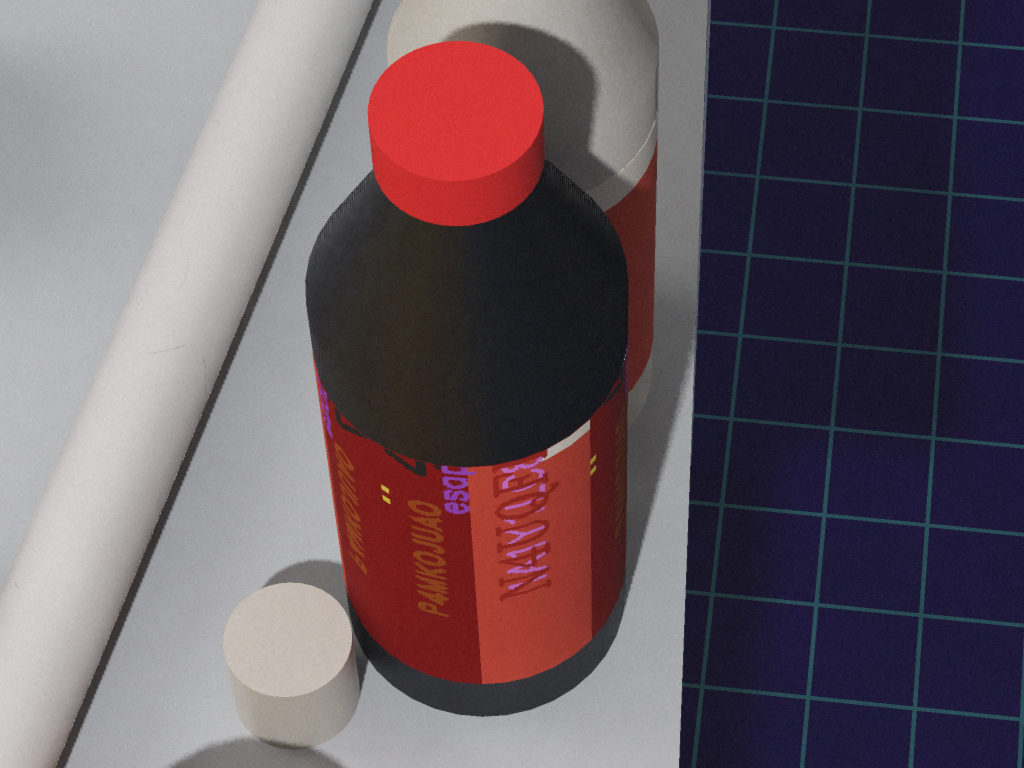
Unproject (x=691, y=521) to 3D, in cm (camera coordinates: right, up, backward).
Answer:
(9.9, -7.6, -177.8)

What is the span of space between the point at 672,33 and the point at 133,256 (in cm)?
14.0

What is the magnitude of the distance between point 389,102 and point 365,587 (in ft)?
0.443

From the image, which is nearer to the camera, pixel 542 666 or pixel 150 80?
pixel 542 666

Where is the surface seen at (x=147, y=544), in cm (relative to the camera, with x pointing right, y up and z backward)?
(-7.8, -3.4, -68.9)

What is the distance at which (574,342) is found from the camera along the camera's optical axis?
1.890 feet

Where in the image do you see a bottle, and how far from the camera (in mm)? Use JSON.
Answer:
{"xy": [473, 392], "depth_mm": 573}

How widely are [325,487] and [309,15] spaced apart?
0.115 meters

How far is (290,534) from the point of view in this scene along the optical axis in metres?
0.699

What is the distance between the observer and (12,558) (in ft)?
2.290

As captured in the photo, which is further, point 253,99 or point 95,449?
point 253,99

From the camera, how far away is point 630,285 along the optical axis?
665 millimetres

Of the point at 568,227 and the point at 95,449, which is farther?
the point at 95,449

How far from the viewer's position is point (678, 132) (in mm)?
756

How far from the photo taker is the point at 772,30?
196.3cm

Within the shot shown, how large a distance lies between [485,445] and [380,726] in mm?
111

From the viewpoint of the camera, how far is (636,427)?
28.03 inches

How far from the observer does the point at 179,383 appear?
0.695m
